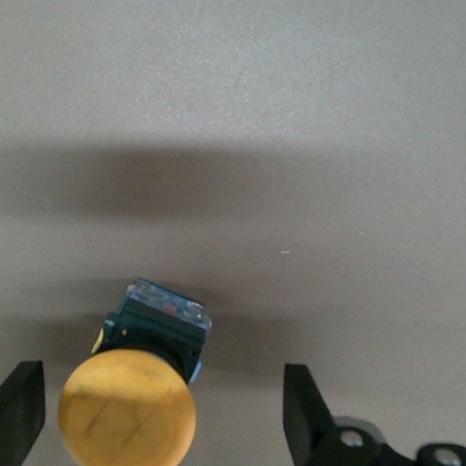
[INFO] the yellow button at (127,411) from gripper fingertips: 3.7 centimetres.
